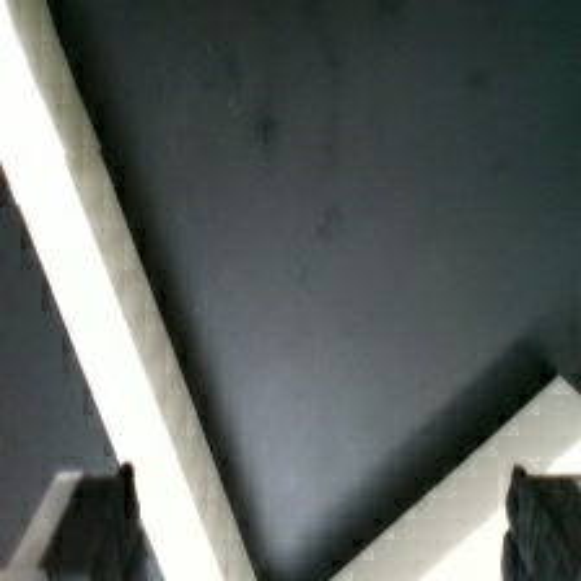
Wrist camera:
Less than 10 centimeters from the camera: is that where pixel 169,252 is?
no
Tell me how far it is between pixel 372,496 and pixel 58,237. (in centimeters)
15 centimeters
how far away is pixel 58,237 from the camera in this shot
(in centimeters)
15 centimeters
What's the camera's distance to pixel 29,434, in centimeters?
19 centimeters
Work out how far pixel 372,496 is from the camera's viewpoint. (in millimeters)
197 millimeters
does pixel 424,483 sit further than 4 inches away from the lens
yes
